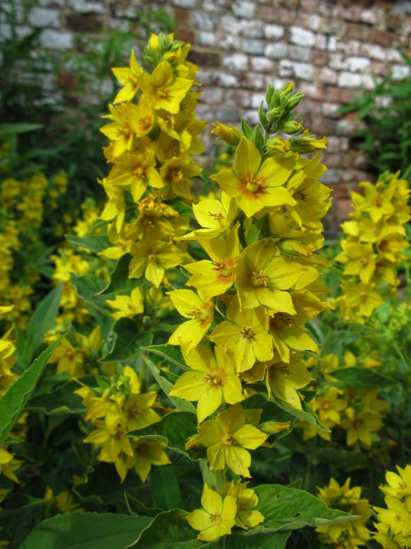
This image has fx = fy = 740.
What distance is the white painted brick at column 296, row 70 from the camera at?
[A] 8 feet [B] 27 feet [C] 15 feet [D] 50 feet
C
